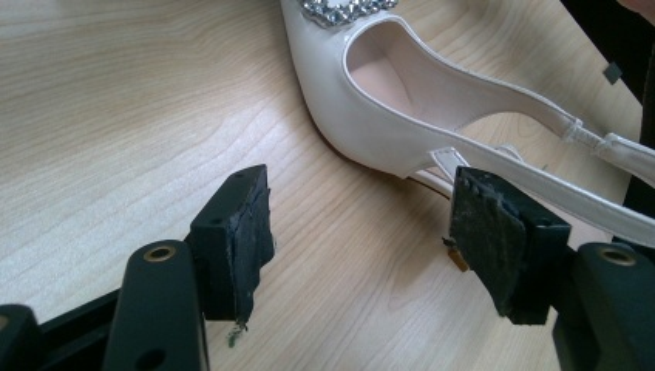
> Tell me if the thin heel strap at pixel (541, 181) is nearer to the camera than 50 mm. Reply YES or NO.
NO.
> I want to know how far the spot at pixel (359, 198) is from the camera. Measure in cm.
19.2 cm.
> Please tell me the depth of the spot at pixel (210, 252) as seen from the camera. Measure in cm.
7.1 cm.
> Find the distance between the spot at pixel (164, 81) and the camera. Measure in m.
0.164 m.
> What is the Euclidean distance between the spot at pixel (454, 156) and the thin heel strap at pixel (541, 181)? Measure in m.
0.028 m.
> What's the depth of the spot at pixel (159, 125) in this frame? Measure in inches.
6.2 in.
